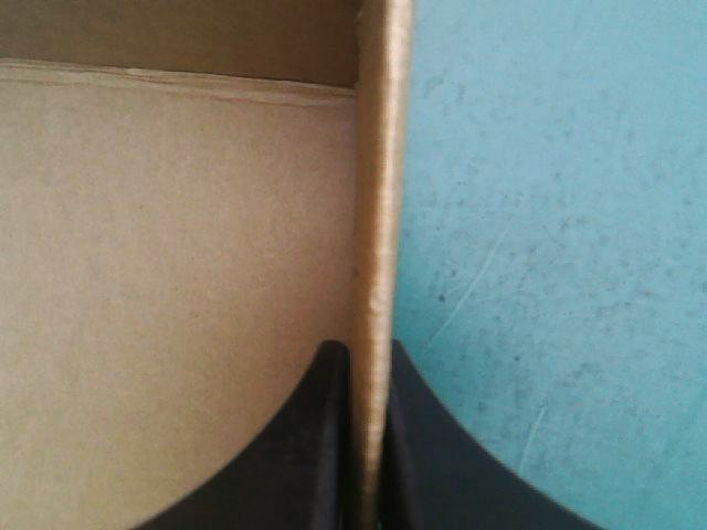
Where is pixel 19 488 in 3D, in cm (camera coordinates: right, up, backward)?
(-10.4, -7.8, -17.2)

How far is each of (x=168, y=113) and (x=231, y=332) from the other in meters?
0.07

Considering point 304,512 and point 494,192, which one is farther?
point 494,192

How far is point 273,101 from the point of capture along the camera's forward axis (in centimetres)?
16.0

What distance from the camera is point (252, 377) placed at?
16.8cm

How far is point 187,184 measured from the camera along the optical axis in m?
0.16

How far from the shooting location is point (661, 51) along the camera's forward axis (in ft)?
0.55

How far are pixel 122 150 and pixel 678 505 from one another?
0.20 m

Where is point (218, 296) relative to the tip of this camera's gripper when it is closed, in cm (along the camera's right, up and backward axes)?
(-4.2, 1.5, -4.4)

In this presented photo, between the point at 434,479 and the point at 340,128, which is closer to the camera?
the point at 434,479

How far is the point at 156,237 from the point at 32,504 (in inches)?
3.68

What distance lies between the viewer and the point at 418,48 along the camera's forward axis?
0.561ft

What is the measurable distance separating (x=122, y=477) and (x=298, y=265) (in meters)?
0.09

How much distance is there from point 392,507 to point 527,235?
0.11 m

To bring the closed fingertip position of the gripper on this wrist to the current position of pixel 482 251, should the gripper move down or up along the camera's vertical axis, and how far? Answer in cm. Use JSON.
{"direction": "up", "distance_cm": 2.9}

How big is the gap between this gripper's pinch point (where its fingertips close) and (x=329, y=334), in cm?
4.5

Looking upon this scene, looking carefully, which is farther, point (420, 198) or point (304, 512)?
point (420, 198)

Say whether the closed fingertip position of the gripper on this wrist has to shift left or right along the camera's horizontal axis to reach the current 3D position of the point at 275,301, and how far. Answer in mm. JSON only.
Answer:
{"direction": "left", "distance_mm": 25}

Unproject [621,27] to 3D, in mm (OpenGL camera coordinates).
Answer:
(82, 65, -169)

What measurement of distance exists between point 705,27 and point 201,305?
176 millimetres

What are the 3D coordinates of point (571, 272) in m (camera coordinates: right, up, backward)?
(0.068, -0.010, -0.169)

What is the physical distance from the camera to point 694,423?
0.17 metres

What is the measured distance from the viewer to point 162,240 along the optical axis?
16.5 centimetres

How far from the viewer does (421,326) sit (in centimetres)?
17.1

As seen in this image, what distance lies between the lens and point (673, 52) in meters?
0.17
